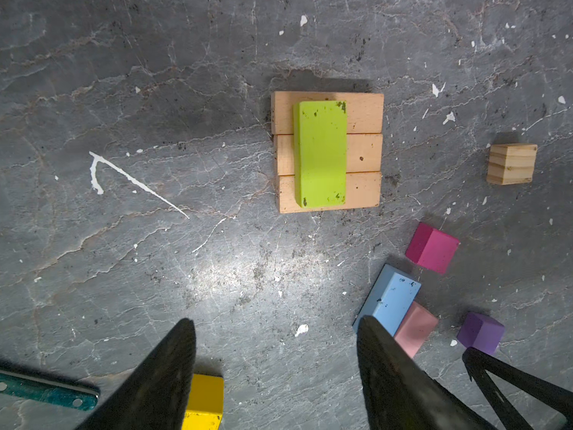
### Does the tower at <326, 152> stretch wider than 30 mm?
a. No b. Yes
b.

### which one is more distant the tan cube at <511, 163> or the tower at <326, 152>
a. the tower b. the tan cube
b.

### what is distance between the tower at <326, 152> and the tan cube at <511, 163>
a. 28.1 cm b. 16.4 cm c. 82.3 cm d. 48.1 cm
b.

